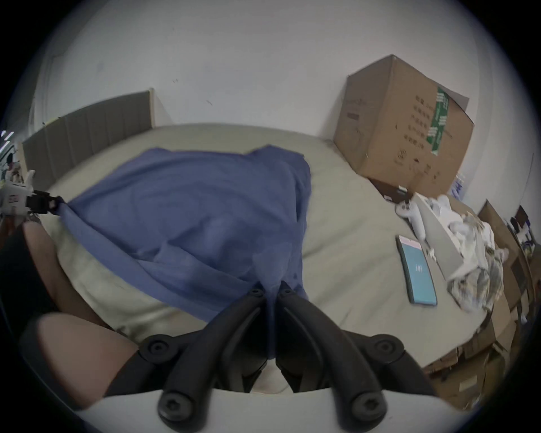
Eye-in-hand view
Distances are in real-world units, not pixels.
How much is the distance from the point at (362, 210) to the point at (158, 142)?
=> ~88.3 cm
How much is the distance from the point at (319, 92) to the point at (376, 331)?
=> ~119.7 cm
How much is the distance from the point at (379, 324) to the point at (232, 101)?
=> ~131.7 cm
depth check: the point at (362, 210) beyond the point at (376, 331)? Write 1 for yes and 0 for no.
=> 1
Which sits in front relative to the camera, the point at (319, 92) or the point at (158, 142)?
=> It looks like the point at (158, 142) is nearer.
Depth to the point at (232, 101), please.
=> Somewhere near 93.4 cm.
What is the distance between the camera and the point at (379, 324)?
=> Roughly 14.4 cm.
